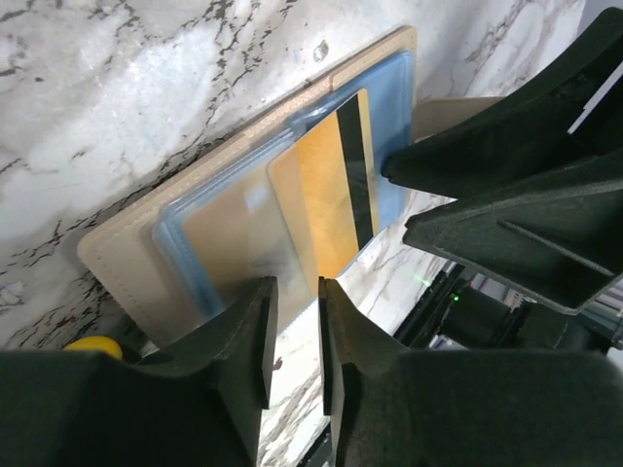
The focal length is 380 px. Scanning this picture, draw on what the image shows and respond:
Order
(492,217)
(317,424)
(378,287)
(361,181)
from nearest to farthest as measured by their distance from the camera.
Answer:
(492,217) → (361,181) → (378,287) → (317,424)

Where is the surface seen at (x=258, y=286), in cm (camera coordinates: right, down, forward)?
(-1.9, 1.6, 13.0)

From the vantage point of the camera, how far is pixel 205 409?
0.050m

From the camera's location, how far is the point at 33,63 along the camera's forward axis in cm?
7.7

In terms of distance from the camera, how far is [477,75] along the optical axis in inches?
9.86

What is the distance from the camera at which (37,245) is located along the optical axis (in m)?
0.092

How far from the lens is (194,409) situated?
0.166ft

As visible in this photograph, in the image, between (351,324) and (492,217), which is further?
(492,217)

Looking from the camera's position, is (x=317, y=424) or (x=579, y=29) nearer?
(x=317, y=424)

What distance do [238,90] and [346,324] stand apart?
0.077 metres

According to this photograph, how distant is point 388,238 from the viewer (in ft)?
0.829

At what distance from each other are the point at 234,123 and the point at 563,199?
12.0 cm

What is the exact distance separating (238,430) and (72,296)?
6.8 centimetres

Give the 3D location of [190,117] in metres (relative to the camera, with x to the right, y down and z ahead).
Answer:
(-0.036, -0.035, 0.109)

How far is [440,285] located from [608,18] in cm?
28.0

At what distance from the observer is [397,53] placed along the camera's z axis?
16.7 centimetres

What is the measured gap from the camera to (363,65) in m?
0.153

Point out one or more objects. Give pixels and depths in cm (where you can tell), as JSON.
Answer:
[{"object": "tan card holder", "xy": [127, 255], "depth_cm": 10.5}, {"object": "clear blue sleeve", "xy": [391, 92]}]
